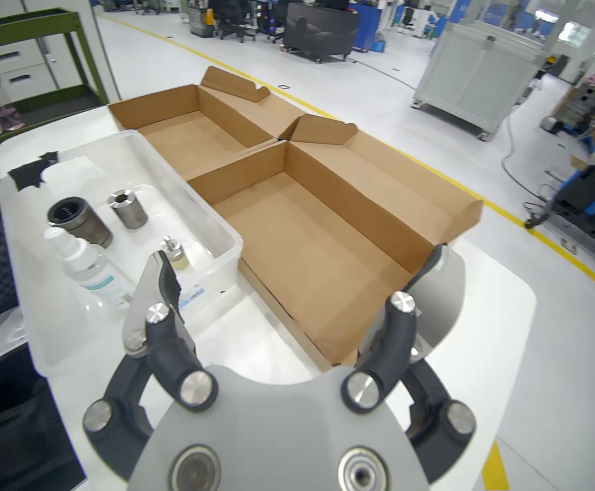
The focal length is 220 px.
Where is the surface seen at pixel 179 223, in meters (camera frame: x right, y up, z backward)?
(-0.181, 0.023, -0.369)

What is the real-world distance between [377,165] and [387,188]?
0.366 ft

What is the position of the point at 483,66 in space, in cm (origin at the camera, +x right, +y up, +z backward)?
(194.0, 170.0, -195.9)

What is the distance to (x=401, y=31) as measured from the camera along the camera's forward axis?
5674 mm

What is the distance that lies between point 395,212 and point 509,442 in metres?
1.00

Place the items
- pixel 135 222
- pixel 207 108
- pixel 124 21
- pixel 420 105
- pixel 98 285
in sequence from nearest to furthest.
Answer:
pixel 98 285
pixel 135 222
pixel 207 108
pixel 420 105
pixel 124 21

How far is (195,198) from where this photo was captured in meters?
0.27

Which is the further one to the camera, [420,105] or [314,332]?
[420,105]

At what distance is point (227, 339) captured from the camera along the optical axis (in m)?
0.27

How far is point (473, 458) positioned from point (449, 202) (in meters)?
0.42

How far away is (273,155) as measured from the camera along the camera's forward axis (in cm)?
42.0

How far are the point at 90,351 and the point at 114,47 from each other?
4491 millimetres

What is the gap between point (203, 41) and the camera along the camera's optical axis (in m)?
3.45

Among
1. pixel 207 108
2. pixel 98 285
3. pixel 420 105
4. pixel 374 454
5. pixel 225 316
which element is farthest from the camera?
pixel 420 105

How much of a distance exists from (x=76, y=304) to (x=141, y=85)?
266.7 centimetres

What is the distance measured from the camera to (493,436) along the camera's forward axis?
219 mm

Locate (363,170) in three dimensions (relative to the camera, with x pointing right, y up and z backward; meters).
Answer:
(0.153, 0.138, -0.450)

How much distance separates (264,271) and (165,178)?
0.20 meters

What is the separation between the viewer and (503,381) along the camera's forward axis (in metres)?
0.26

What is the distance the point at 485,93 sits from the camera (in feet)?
6.72

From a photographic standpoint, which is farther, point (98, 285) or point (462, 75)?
point (462, 75)

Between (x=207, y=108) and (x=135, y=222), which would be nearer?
(x=135, y=222)

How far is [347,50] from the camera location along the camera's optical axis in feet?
11.57
